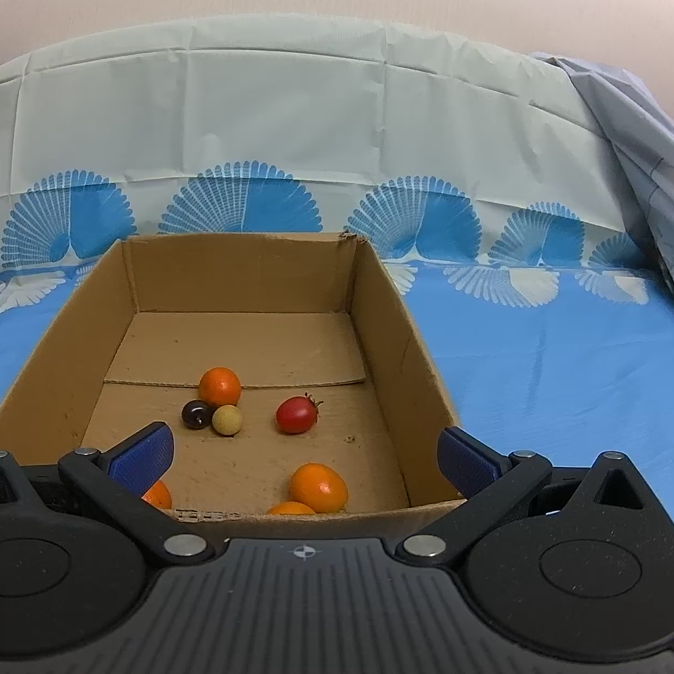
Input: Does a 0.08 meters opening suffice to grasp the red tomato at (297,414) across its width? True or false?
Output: true
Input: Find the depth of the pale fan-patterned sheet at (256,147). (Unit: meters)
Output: approx. 0.591 meters
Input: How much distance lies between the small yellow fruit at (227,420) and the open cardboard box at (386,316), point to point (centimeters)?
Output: approx. 16.5 centimeters
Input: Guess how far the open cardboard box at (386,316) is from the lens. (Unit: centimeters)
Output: approx. 35.5 centimeters
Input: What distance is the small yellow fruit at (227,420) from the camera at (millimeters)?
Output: approx. 331 millimeters
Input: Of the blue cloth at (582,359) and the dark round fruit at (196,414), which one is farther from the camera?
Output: the blue cloth
